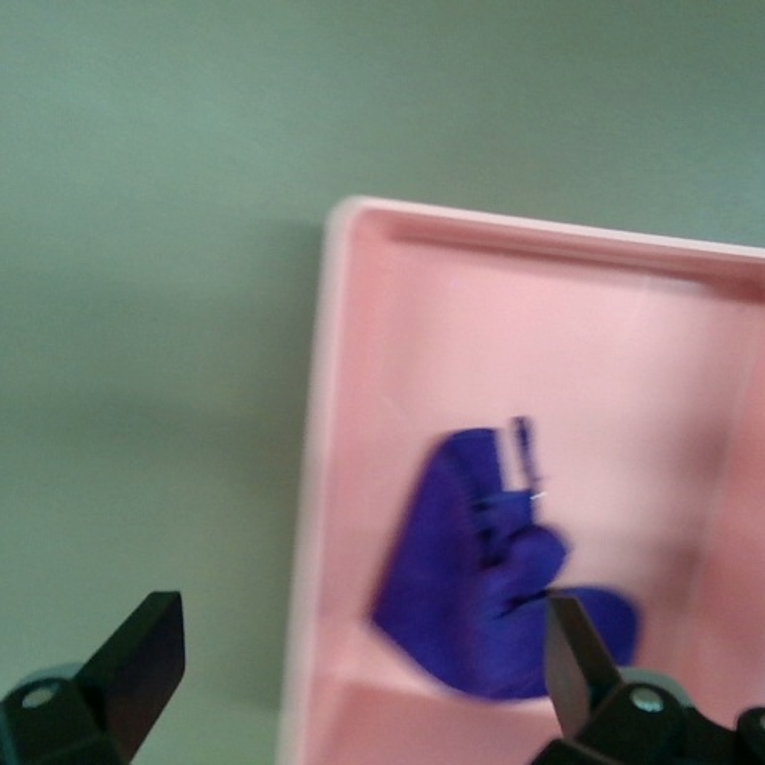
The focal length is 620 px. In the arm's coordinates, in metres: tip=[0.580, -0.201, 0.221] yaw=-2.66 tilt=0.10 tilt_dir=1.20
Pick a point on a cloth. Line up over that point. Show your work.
Cloth: pixel (482, 590)
Going straight down, the gripper lands at: (418, 416)
Offset right in the picture ~ 0.036 m
Offset up in the picture ~ -0.088 m
Picture right, in the arm's axes = (cos(yaw), sin(yaw)) = (cos(-2.66), sin(-2.66)) = (-0.886, -0.463)
Picture up, in the arm's axes = (-sin(yaw), cos(yaw)) = (0.463, -0.886)
Move = offset right * picture right + offset up * picture up = 0.036 * (-0.886, -0.463) + (-0.088) * (0.463, -0.886) = (-0.073, 0.061) m
Target = tip + move = (0.580, -0.201) + (-0.073, 0.061) = (0.507, -0.140) m
Length of the move = sqrt((-0.073)**2 + 0.061**2) = 0.095 m
Lined up to begin with (within 0.02 m)? 0.095 >= 0.02, so no
